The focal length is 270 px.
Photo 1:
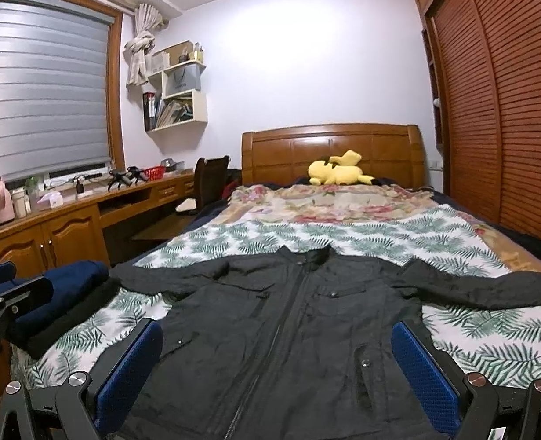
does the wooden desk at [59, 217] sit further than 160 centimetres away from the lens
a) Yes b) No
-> b) No
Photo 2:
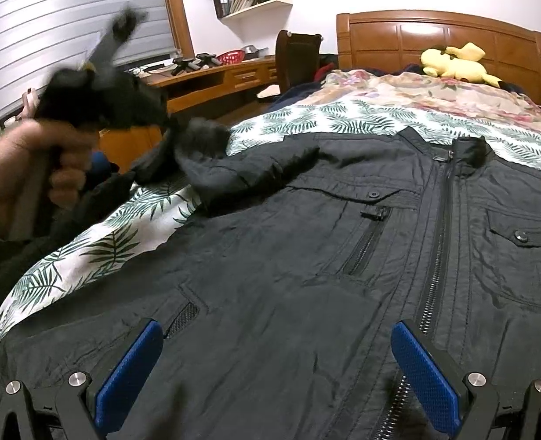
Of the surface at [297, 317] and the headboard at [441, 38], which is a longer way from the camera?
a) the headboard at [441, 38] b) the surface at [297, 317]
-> a) the headboard at [441, 38]
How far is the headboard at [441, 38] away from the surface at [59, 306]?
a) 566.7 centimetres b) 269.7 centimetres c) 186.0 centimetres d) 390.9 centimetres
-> c) 186.0 centimetres
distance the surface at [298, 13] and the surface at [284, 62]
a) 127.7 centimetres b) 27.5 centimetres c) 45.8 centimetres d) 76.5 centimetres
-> d) 76.5 centimetres
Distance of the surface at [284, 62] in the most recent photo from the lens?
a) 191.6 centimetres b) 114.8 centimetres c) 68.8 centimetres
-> b) 114.8 centimetres
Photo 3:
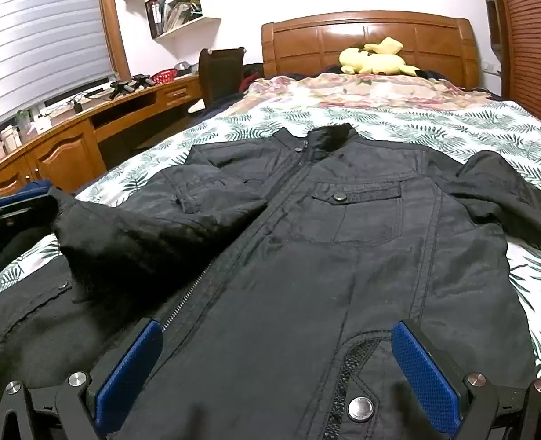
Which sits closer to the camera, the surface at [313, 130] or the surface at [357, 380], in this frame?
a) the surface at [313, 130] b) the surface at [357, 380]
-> b) the surface at [357, 380]
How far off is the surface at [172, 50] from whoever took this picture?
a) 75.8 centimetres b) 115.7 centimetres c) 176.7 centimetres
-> c) 176.7 centimetres
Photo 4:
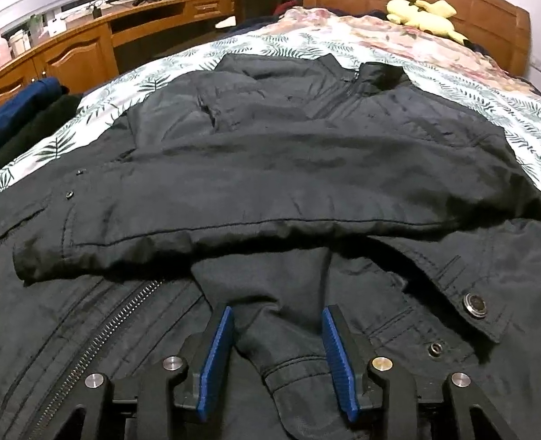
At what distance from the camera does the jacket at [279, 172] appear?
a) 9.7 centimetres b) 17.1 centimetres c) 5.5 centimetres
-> b) 17.1 centimetres
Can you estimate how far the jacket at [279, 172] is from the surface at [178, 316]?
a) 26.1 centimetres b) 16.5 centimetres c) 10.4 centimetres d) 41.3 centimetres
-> c) 10.4 centimetres
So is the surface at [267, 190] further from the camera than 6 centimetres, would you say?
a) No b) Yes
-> b) Yes
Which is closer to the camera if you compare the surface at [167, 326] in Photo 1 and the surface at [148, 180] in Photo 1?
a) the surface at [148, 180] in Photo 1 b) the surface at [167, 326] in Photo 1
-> b) the surface at [167, 326] in Photo 1
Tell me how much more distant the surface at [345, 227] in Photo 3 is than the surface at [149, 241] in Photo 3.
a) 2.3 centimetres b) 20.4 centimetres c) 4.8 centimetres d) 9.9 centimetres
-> c) 4.8 centimetres
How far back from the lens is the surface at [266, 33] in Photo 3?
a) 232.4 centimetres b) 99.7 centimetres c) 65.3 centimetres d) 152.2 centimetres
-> d) 152.2 centimetres
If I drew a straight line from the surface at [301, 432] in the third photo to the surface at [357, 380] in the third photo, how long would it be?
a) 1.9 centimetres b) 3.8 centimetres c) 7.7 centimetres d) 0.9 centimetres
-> b) 3.8 centimetres
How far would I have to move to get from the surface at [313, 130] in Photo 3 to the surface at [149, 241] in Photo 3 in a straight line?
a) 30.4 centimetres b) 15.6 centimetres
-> a) 30.4 centimetres
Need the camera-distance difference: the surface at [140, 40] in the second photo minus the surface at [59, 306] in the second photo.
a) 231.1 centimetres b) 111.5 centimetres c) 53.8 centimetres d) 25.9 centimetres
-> b) 111.5 centimetres
